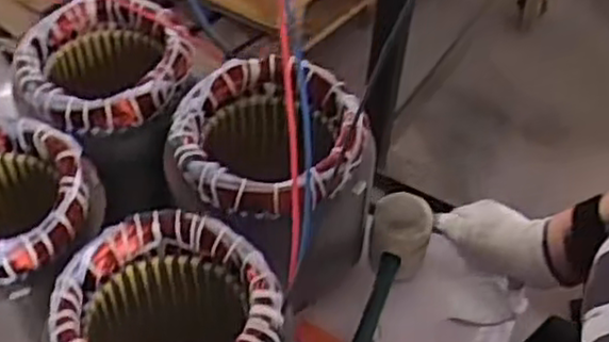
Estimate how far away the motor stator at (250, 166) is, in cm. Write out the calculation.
Edge pixels: (182, 98), (360, 256)
True size ≈ 18.6 cm
Size in the image = √((360 - 182)² + (256 - 98)²) = 238 px
Focal length ≈ 760 px
Depth = focal length × true size / size in the image = 760 × 18.6 / 238 = 59.4 cm
